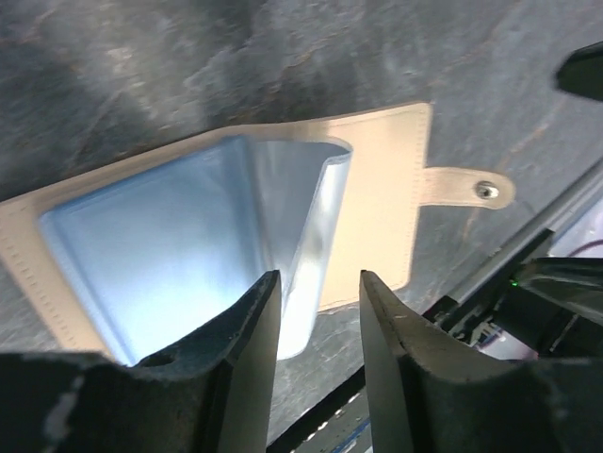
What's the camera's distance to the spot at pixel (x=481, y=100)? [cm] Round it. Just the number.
25
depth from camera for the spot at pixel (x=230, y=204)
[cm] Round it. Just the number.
16
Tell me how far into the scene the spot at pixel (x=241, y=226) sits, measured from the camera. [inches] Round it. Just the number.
6
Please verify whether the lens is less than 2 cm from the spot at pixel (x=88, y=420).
No.
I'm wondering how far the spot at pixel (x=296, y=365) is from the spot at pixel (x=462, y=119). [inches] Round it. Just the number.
7
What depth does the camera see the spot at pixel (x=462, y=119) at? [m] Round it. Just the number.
0.25
